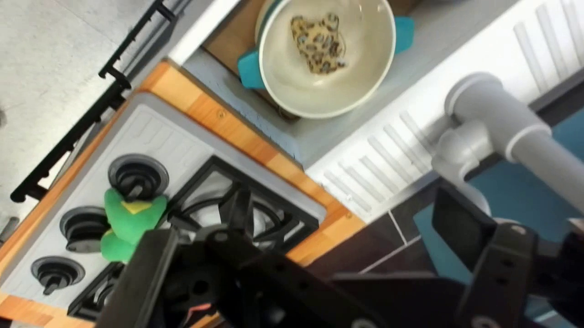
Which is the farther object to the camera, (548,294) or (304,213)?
(304,213)

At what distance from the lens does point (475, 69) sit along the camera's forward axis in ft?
0.937

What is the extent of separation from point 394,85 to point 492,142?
0.096 m

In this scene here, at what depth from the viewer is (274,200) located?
12.42 inches

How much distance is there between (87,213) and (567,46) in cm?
44.0

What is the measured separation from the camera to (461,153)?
278 mm

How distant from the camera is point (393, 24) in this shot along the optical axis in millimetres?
283

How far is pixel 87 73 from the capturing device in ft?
2.710

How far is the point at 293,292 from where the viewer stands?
81 millimetres

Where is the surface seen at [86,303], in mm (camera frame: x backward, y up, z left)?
(-378, -157, 231)

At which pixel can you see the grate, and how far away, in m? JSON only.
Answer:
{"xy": [269, 197], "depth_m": 0.312}

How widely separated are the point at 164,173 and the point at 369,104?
0.198 metres

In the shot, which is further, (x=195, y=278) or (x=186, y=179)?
(x=186, y=179)

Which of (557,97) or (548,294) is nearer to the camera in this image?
(548,294)

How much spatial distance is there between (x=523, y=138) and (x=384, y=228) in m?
0.174

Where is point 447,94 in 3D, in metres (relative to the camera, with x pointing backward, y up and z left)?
(-0.296, 0.062, -0.138)

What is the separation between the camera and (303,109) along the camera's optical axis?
321 mm

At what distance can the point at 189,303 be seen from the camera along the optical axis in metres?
0.097
